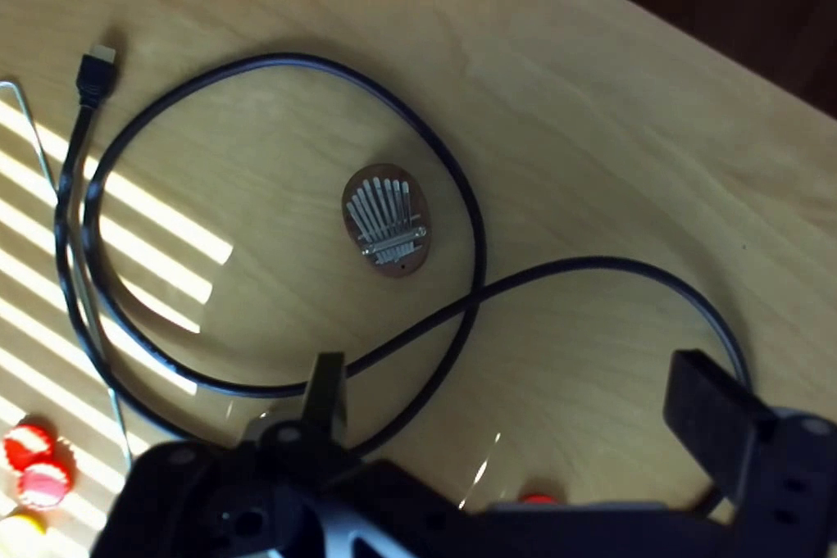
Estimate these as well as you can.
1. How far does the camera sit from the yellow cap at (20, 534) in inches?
15.7 inches.
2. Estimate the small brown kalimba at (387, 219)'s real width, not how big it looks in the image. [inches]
2.0 inches.
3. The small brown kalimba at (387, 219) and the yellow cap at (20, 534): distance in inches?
12.7 inches.
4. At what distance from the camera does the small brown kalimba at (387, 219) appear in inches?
14.2 inches.
